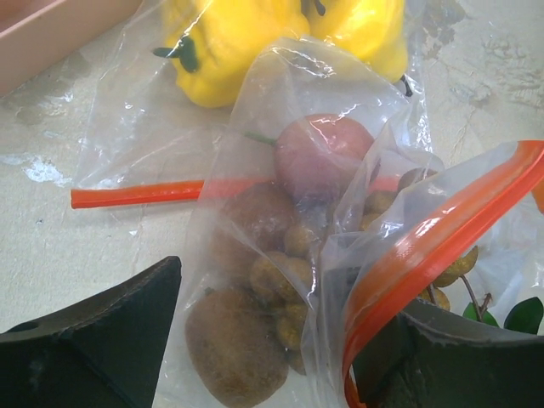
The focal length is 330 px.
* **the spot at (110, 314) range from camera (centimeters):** 8
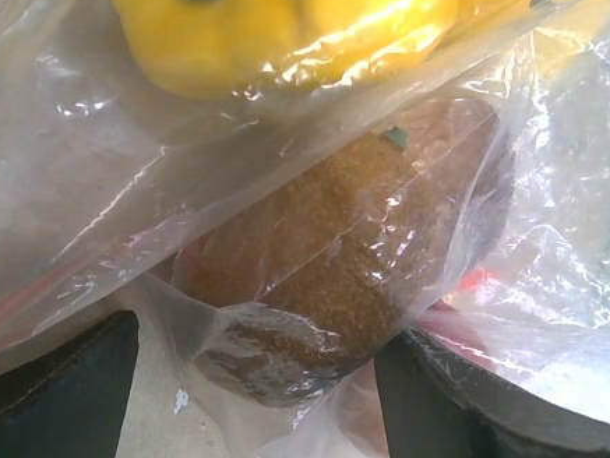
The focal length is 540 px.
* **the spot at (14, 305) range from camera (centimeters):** 13
